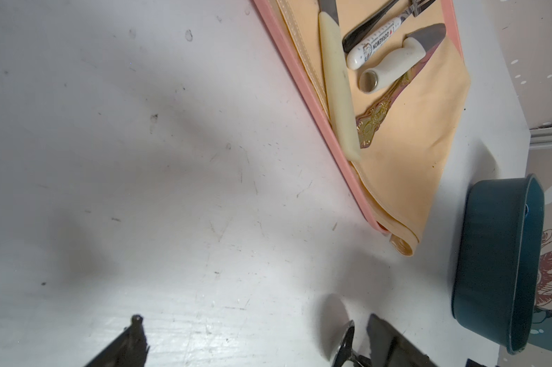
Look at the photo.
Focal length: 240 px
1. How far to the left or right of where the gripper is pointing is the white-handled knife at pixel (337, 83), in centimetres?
Estimate: 5.9 cm right.
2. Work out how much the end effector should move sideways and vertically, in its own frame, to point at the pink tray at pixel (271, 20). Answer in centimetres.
Shift 0.9 cm right and 11.5 cm up.
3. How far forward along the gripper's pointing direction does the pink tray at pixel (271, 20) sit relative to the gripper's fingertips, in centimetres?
Approximately 11.9 cm.
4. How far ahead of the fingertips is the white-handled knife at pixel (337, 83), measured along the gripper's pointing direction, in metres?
0.129 m in the pointing direction.
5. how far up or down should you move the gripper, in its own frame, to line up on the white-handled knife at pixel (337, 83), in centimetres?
Move 8.0 cm up.
